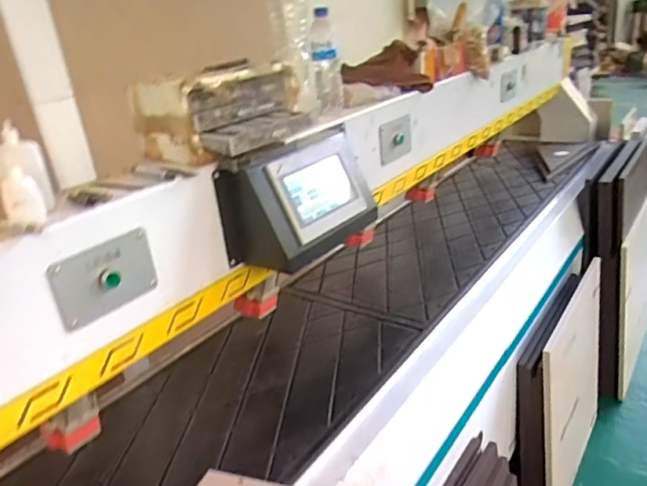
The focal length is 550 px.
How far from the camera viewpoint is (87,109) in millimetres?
2492

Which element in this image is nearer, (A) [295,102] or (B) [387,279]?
(A) [295,102]

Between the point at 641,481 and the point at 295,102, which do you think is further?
the point at 641,481

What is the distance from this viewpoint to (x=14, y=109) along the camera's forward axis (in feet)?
5.976

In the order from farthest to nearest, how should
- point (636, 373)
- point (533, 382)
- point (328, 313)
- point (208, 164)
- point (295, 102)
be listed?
point (636, 373), point (533, 382), point (328, 313), point (295, 102), point (208, 164)

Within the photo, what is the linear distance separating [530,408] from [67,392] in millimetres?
1246

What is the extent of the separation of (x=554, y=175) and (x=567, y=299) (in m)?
0.594

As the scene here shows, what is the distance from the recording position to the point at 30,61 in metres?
1.797

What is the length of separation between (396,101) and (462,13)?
0.695 metres

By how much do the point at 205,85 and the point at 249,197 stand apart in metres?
0.194

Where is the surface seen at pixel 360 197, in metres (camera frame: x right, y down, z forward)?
(0.073, -0.089, 1.084)

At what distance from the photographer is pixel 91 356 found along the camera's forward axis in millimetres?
776

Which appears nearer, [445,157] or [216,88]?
[216,88]

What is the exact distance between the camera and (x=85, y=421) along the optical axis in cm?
90.8

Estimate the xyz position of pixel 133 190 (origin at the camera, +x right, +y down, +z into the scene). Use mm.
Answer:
(-277, -76, 809)

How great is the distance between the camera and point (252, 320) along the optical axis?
1.310 m

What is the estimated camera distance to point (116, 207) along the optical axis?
0.771 meters

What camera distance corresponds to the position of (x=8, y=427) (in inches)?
27.31

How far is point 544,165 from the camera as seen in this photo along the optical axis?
2.304 meters

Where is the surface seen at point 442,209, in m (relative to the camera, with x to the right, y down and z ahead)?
(0.423, -0.118, 1.933)

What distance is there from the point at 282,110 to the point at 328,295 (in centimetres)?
55.9

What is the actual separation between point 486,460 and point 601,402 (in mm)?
1206

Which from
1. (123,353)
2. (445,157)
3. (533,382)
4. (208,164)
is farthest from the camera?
(445,157)
